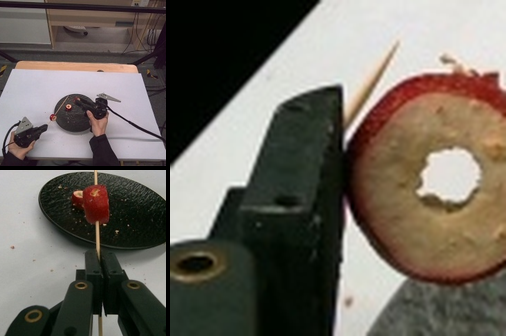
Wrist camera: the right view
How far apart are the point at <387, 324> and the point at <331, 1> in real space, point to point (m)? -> 0.365 m
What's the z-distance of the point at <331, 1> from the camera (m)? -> 0.558 m
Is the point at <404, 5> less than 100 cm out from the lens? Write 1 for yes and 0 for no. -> 1
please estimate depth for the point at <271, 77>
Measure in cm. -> 52.3 cm
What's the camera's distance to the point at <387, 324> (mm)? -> 241 mm
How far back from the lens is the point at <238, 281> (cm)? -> 6.9 cm
